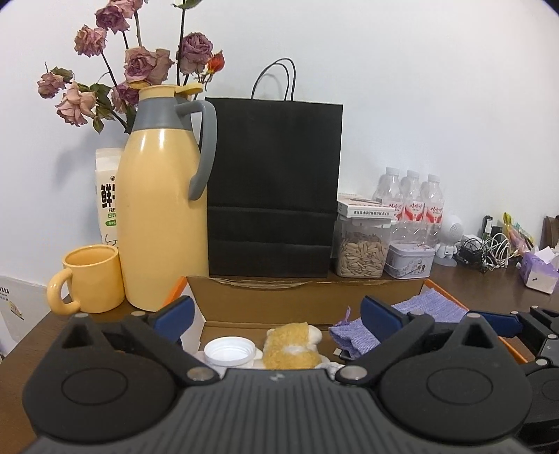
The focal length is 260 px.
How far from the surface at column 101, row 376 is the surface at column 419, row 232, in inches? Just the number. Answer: 25.5
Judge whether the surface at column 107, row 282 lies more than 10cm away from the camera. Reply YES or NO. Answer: YES
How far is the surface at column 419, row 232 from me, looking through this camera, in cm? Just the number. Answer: 56.5
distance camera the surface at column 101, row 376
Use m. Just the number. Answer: 0.047
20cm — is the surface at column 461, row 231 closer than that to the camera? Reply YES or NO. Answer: NO
